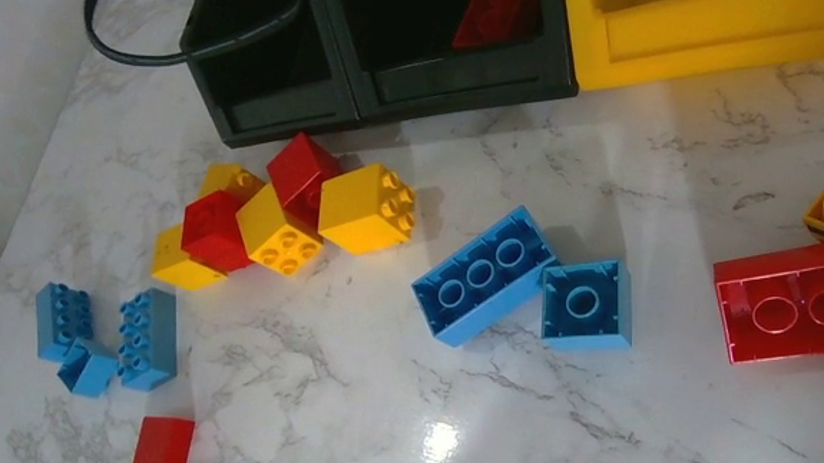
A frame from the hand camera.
The depth of the yellow bin at (642, 26) relative to the long blue brick at (148, 316), from the camera's perspective: closer.
In this photo, the way the long blue brick at (148, 316) must go, left or right, to reach the yellow bin at (642, 26) is right.
In this shot, the vertical image direction of the long blue brick at (148, 316) with respect to the yellow bin at (642, 26) is down.
